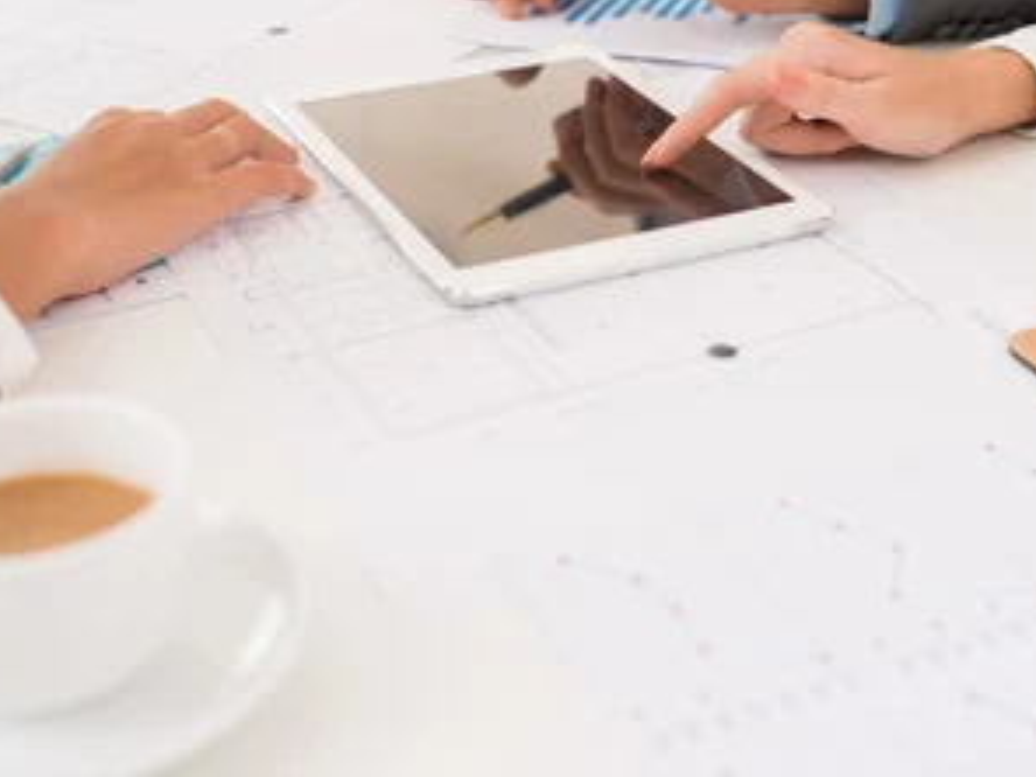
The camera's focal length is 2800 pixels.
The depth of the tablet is 1.209 m.
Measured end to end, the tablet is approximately 0.242 m.
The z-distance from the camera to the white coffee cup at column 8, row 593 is 0.882 m.
